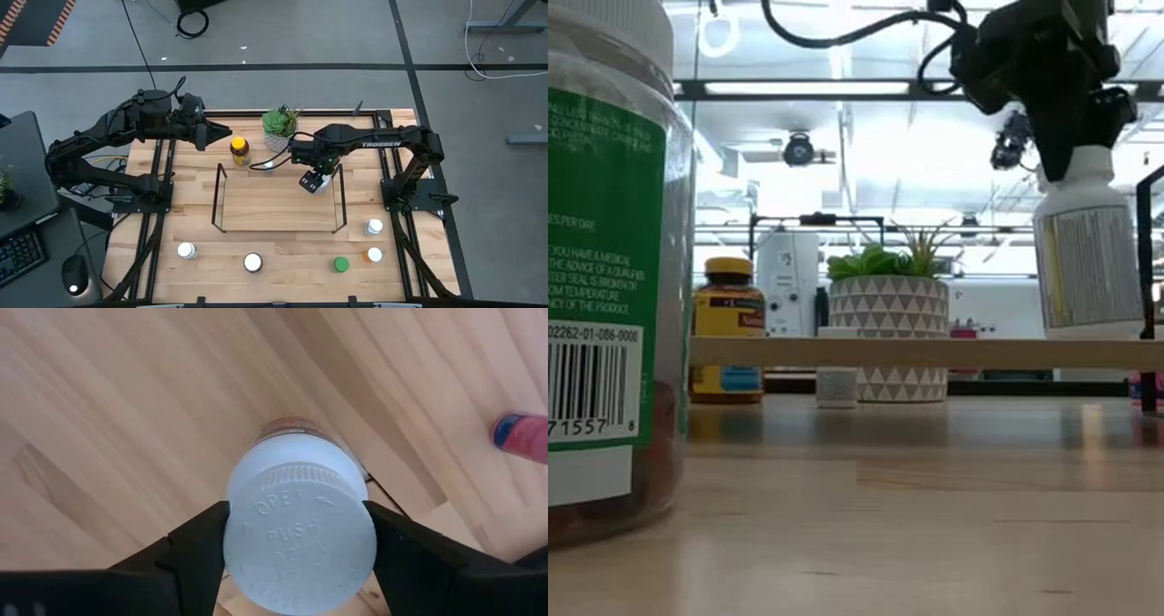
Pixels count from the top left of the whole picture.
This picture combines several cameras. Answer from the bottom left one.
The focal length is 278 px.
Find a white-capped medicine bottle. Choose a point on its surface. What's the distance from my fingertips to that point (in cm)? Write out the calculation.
Where the fingertips would meet: pixel (299, 511), depth ≈ 10.9 cm
White-capped medicine bottle: pixel (298, 535), depth ≈ 8.9 cm
Ahead = object depth - fingertip depth = 8.9 - 10.9 = -2.0 cm
Right of the fingertips ≈ -0.2 cm
Down from the fingertips ≈ 0.4 cm
Distance = √(ahead² + right² + down²) = √((-2.0)² + (-0.2)² + 0.4²) = 2.0 cm
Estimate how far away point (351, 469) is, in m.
0.113
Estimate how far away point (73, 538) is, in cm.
30.3
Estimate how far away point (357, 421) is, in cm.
26.3
